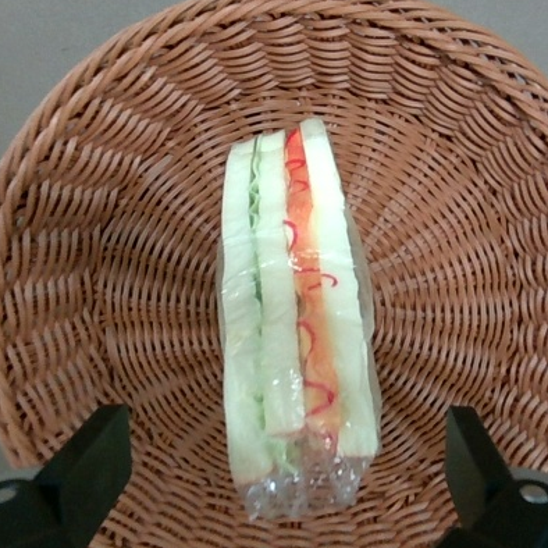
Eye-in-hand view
the basket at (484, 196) less than 5 inches from the end effector fingertips
(Y/N)
N
